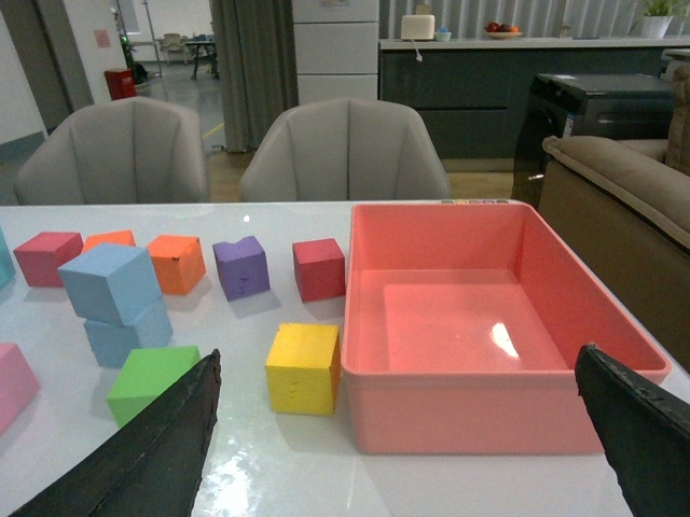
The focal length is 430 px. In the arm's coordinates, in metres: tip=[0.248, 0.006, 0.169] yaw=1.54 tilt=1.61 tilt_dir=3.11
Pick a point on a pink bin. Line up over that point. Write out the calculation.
Pink bin: pixel (464, 404)
Where the gripper would land: below the picture
Offset right in the picture ≈ 0.077 m
Offset up in the picture ≈ 0.162 m
Picture right, in the arm's axes = (cos(yaw), sin(yaw)) = (cos(1.54), sin(1.54)) = (0.031, 1.000)
Picture up, in the arm's axes = (-sin(yaw), cos(yaw)) = (-1.000, 0.031)
Move = offset right · picture right + offset up · picture up = 0.077 · (0.031, 1.000) + 0.162 · (-1.000, 0.031) = (-0.160, 0.082) m
New position = tip + move = (0.248, 0.006) + (-0.160, 0.082) = (0.088, 0.088) m
Distance to move = √((-0.160)² + 0.082²) = 0.180 m
Already lined up (within 0.02 m)? 0.180 ≥ 0.02, so no
